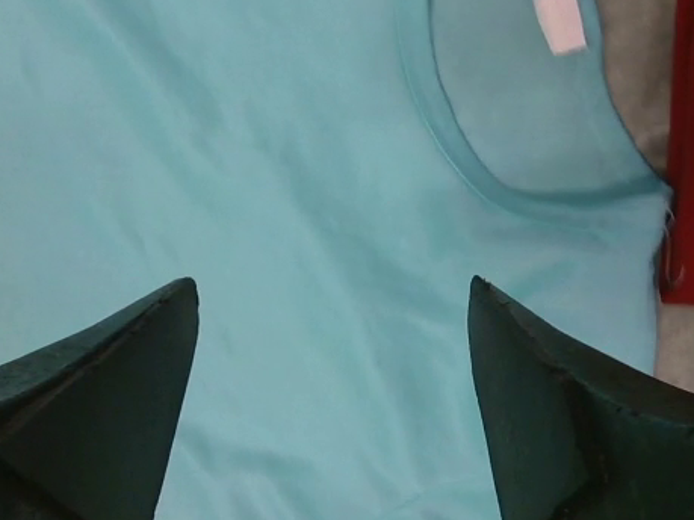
Input: Answer this for the image: the surface at x=419, y=147 closer to the camera than the surface at x=504, y=411?
Output: no
Input: Answer this for the image: the surface at x=372, y=144 closer to the camera than the surface at x=156, y=375?
Output: no
Input: I want to know how far the surface at x=510, y=244 is from the camera. Answer in millimeters. Number only.
Output: 280
Input: How far into the scene is the surface at x=316, y=142, counting from the camera, in millimeters? Number only.
Output: 278
